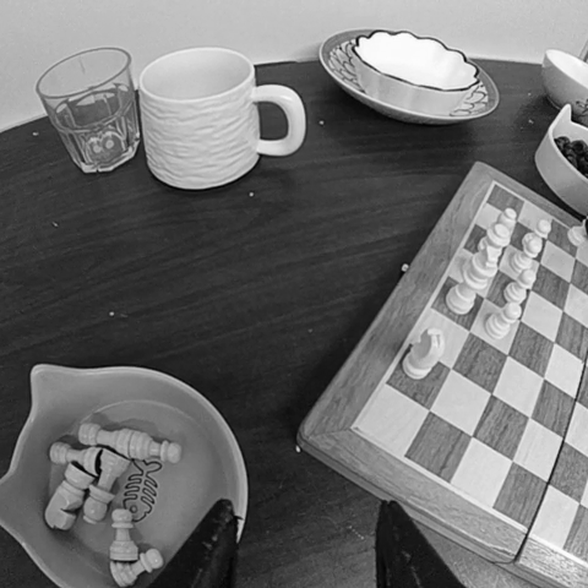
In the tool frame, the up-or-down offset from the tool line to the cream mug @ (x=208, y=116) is 99 mm up.
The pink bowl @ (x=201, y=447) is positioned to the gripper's left.
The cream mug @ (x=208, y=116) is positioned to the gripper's left.
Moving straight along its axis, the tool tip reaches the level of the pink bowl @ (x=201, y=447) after 95 mm.
